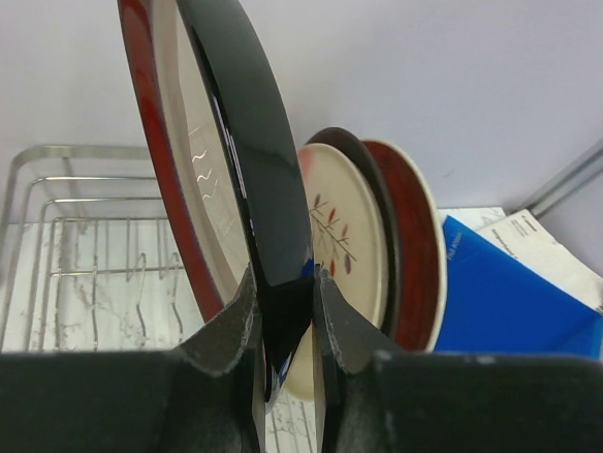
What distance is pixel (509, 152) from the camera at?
519 mm
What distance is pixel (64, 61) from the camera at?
276 mm
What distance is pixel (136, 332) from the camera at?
392 mm
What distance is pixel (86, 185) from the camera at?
392 mm
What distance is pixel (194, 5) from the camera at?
100 mm
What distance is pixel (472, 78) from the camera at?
385 mm
